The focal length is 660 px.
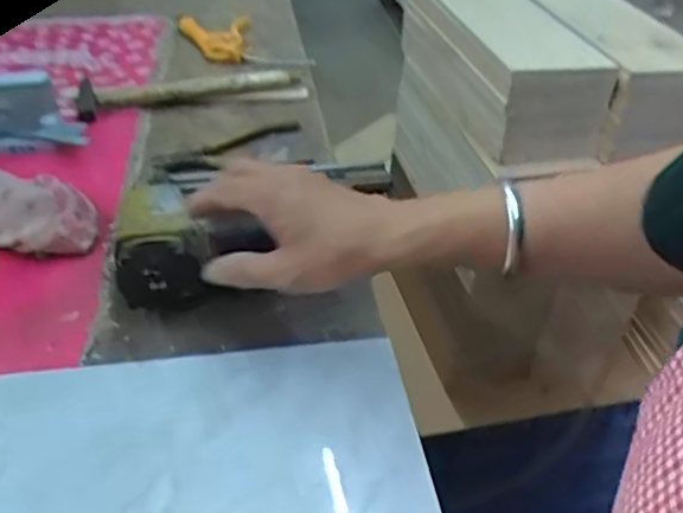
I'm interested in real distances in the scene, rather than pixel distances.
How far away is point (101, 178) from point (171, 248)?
275 millimetres

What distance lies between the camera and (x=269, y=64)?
807 mm

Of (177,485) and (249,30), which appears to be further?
(249,30)

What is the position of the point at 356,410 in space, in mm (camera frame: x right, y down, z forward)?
(9, 97, 418)

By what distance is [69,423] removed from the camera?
0.395m

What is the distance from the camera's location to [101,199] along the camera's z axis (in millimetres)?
705

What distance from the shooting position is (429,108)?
0.893 m

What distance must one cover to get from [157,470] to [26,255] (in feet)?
0.823

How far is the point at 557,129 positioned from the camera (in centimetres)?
58.8

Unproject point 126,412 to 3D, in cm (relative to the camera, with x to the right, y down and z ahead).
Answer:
(-13.2, 9.6, 40.7)

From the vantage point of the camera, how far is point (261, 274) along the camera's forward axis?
16.11 inches

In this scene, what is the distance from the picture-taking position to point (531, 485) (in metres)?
0.839

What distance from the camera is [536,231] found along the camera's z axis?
384 millimetres

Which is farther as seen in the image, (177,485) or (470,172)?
(470,172)

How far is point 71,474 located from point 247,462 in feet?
0.318

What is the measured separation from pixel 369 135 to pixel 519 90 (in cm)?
88.7

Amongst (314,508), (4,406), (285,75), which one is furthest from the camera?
(285,75)

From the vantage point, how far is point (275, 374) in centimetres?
44.0

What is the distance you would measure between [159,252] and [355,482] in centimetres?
20.0

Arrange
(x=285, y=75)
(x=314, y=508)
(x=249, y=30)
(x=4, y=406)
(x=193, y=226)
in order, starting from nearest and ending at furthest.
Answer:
(x=314, y=508) < (x=4, y=406) < (x=193, y=226) < (x=285, y=75) < (x=249, y=30)

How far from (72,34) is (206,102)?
0.849 ft

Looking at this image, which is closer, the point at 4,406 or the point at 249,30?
the point at 4,406

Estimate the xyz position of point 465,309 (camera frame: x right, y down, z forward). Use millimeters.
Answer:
(134, 58, 716)
